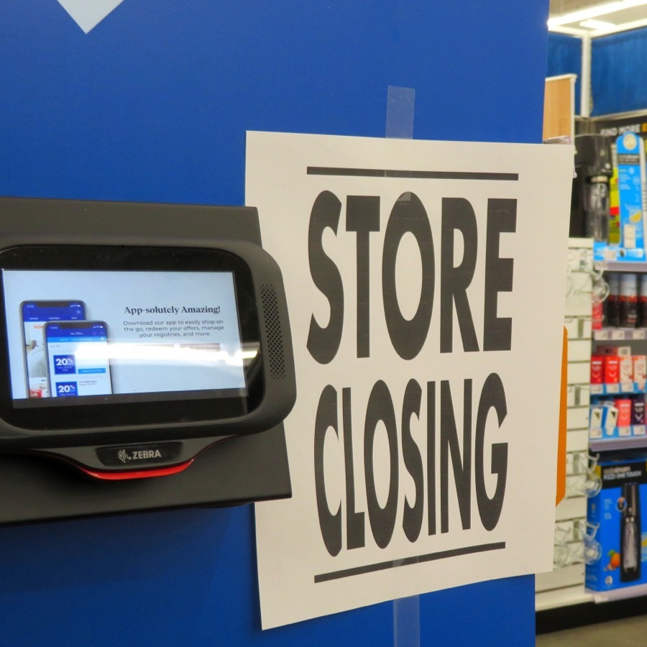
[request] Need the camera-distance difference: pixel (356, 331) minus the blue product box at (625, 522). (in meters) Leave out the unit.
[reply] -2.22
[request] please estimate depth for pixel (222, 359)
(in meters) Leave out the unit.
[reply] 2.37
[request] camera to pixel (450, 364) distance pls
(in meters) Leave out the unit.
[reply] 2.64
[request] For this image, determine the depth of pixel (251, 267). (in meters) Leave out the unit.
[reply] 2.40
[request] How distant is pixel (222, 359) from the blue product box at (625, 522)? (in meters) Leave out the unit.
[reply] 2.69
